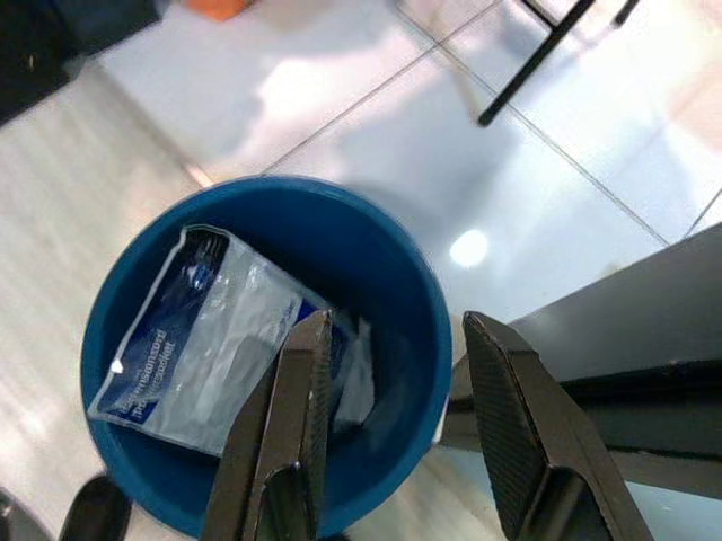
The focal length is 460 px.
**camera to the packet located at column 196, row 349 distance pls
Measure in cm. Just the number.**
39.8

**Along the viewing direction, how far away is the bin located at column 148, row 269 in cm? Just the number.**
40.0

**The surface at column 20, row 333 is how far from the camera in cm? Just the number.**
63.0

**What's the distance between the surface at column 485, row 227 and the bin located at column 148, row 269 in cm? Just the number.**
53.4

